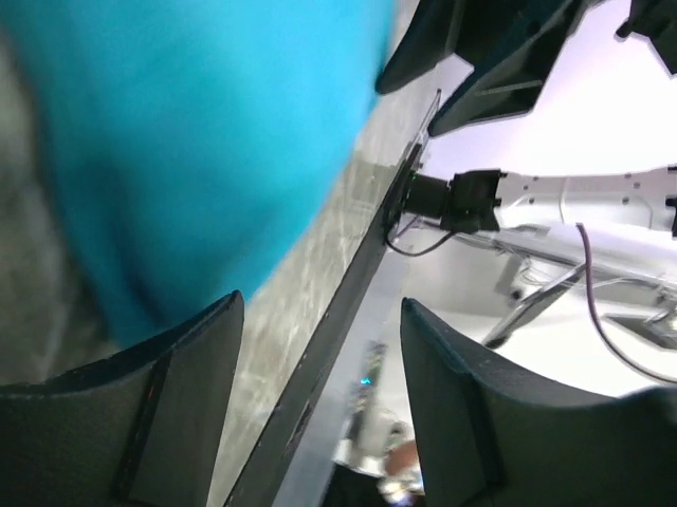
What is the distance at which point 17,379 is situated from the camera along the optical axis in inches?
4.19

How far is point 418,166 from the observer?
2.277ft

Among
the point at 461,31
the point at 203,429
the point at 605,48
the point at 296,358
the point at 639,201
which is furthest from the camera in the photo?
the point at 605,48

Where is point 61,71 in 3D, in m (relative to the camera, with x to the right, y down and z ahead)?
(-0.061, -0.041, 0.090)

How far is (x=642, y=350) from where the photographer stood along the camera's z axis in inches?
36.36

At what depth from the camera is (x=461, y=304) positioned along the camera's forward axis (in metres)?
1.205

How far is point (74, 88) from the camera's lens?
0.093 meters

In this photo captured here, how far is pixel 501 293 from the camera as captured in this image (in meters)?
1.113

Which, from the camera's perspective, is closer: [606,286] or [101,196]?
[101,196]

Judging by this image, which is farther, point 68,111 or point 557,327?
point 557,327

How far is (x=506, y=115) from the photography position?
0.918ft

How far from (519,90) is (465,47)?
0.057m

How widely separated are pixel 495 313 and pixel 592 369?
295 mm

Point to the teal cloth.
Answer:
(201, 137)

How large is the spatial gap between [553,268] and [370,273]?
567 mm

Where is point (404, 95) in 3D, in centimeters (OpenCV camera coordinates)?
(7.9, -18.8, 48.3)

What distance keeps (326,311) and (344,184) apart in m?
0.135

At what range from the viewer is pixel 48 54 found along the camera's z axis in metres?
0.088
